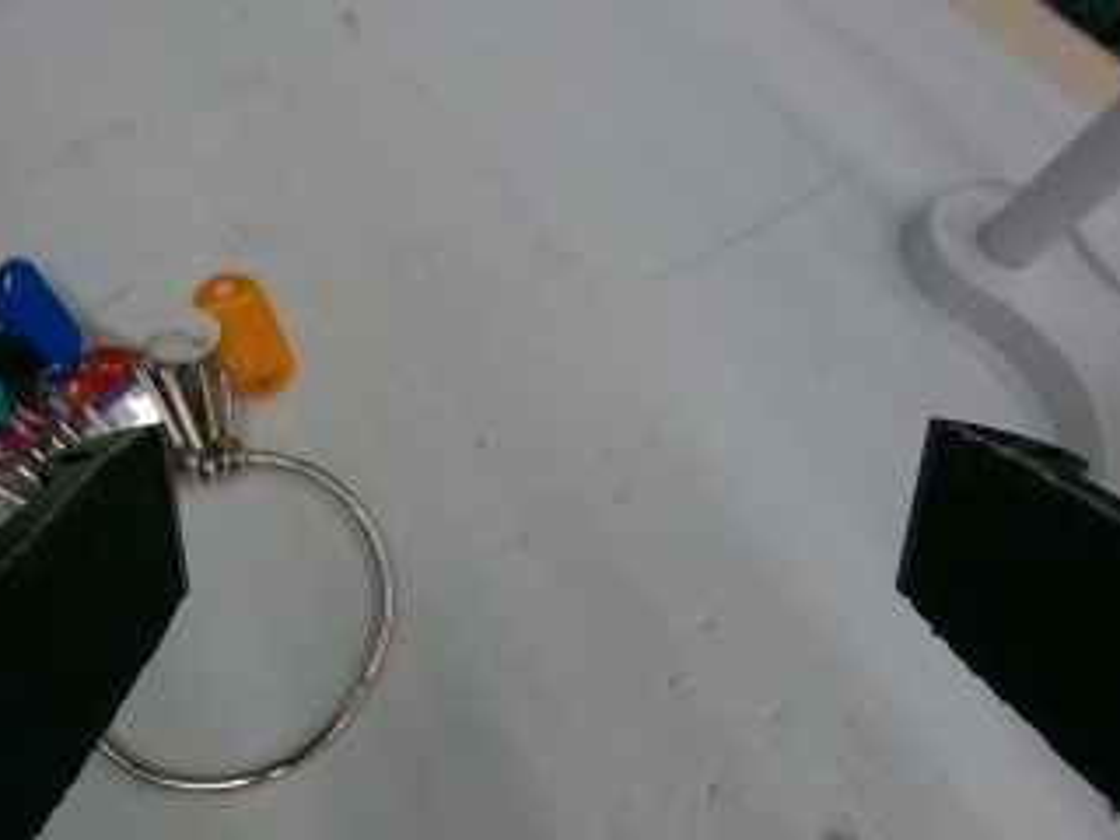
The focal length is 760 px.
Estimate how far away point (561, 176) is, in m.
0.277
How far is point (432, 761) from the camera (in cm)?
19.0
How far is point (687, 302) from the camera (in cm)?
25.8
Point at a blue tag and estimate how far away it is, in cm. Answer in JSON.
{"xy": [33, 316], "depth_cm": 22.1}
